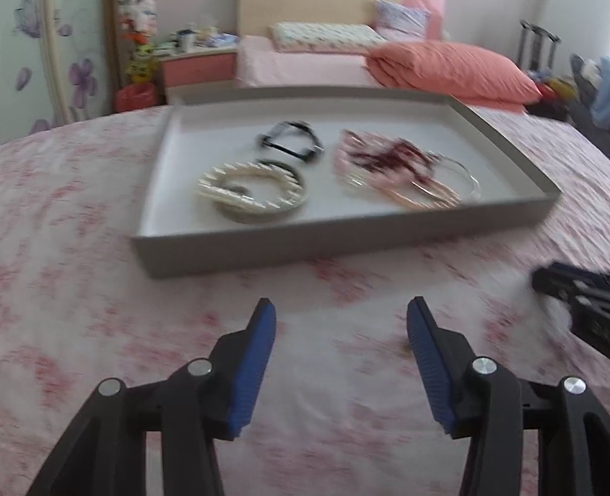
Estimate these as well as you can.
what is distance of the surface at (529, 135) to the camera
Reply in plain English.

The distance from the camera to the surface at (529, 135) is 0.369 m.

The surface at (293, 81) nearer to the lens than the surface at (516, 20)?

yes

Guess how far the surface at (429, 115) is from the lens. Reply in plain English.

The surface at (429, 115) sits 0.345 m from the camera.

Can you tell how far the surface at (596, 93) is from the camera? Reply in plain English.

The distance from the camera to the surface at (596, 93) is 1.125 m.

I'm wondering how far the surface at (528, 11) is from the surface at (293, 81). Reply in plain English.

The segment joining the surface at (293, 81) and the surface at (528, 11) has a length of 2.626 m.

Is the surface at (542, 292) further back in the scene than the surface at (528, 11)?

no

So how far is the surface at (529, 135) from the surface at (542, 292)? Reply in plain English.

Measured point to point, the surface at (529, 135) and the surface at (542, 292) are 0.326 m apart.

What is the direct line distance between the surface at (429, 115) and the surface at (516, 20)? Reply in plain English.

distance from the surface at (429, 115) to the surface at (516, 20) is roughly 2.981 m

